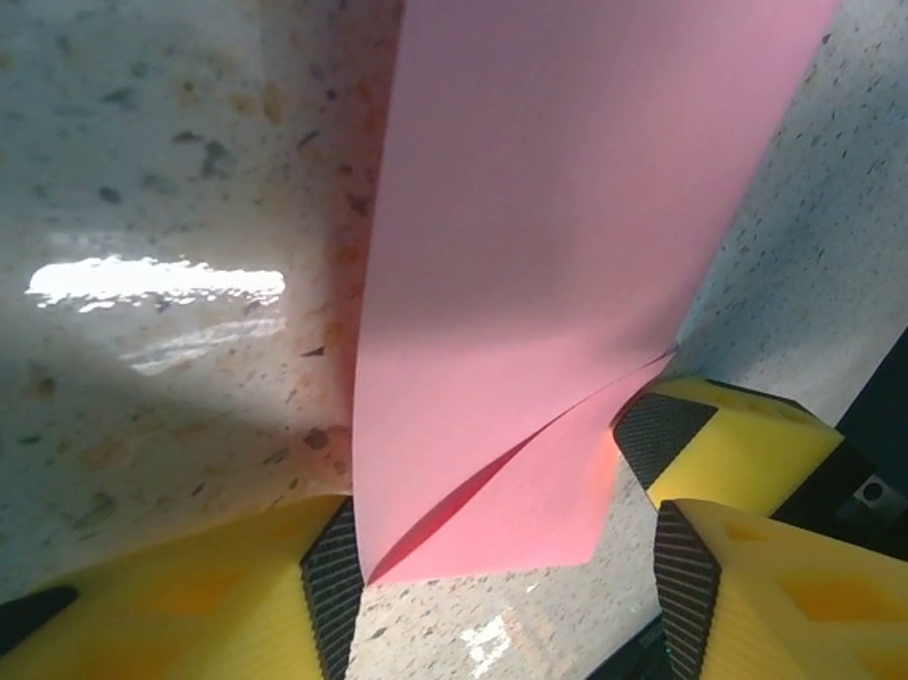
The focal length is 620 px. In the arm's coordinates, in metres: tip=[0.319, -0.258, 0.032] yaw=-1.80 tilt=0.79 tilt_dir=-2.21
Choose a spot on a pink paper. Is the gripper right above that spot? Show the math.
Pink paper: pixel (599, 70)
Where the gripper would land: (428, 440)
Error right in the image: about 0.035 m
Error up in the image: about 0.053 m
Image right, in the arm's axes = (cos(yaw), sin(yaw)) = (cos(-1.80), sin(-1.80)) = (-0.227, -0.974)
Image up, in the arm's axes = (-sin(yaw), cos(yaw)) = (0.974, -0.227)
Move = error right * image right + error up * image up = 0.035 * (-0.227, -0.974) + 0.053 * (0.974, -0.227) = (0.044, -0.046) m
Target = tip + move = (0.319, -0.258) + (0.044, -0.046) = (0.363, -0.304) m
Length of the move = sqrt(0.044^2 + (-0.046)^2) = 0.064 m
Lined up (within 0.02 m)? 0.064 >= 0.02, so no
